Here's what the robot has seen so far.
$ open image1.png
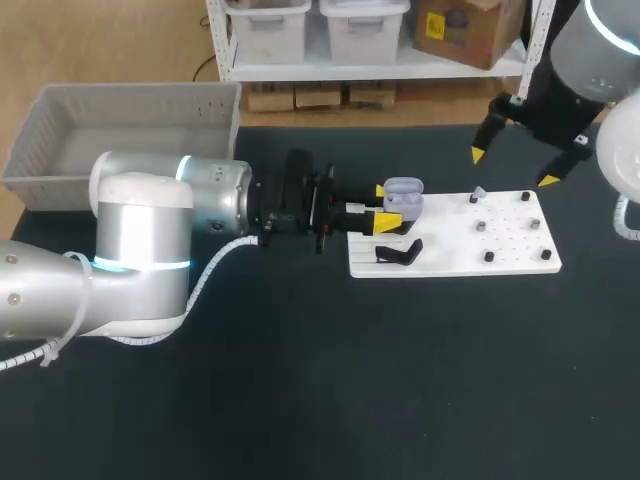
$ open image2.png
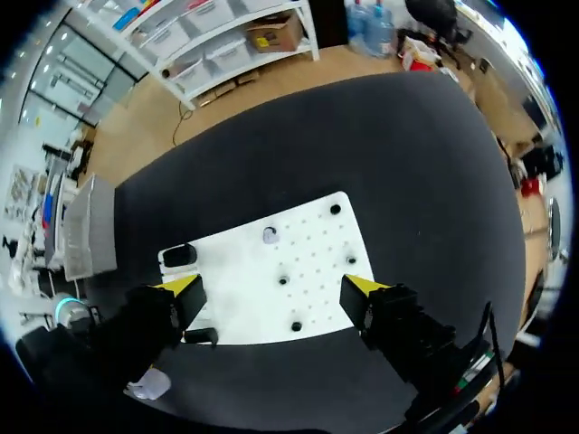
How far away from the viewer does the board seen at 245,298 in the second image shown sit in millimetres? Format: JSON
{"answer_mm": 221}
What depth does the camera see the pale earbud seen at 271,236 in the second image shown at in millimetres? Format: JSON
{"answer_mm": 213}
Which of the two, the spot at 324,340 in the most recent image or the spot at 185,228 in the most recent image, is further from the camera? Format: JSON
{"answer": "spot at 185,228 in the most recent image"}
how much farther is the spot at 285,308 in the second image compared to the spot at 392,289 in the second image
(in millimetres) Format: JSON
{"answer_mm": 138}
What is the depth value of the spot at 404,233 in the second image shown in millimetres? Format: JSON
{"answer_mm": 194}
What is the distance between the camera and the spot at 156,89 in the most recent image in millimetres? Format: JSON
{"answer_mm": 1761}
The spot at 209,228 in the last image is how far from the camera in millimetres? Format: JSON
{"answer_mm": 261}
